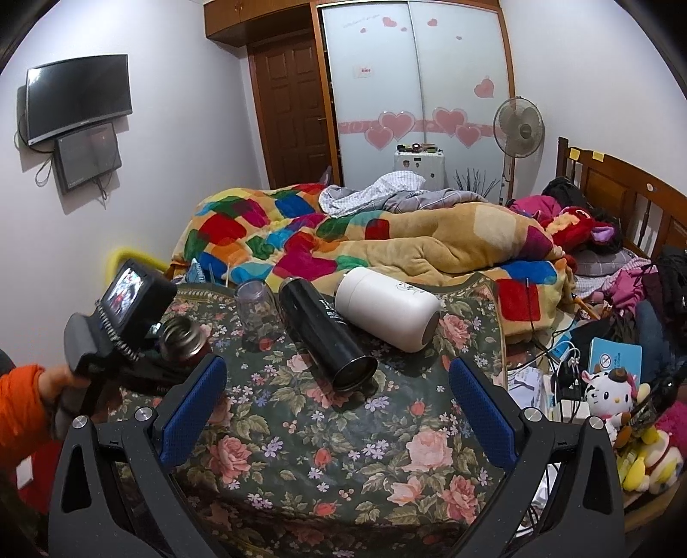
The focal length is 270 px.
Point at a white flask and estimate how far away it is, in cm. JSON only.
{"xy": [394, 310], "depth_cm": 31.8}
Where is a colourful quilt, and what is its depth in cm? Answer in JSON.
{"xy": [241, 233], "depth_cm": 87.3}
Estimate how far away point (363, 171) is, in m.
2.08
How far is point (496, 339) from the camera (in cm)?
38.9
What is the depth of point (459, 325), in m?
0.40
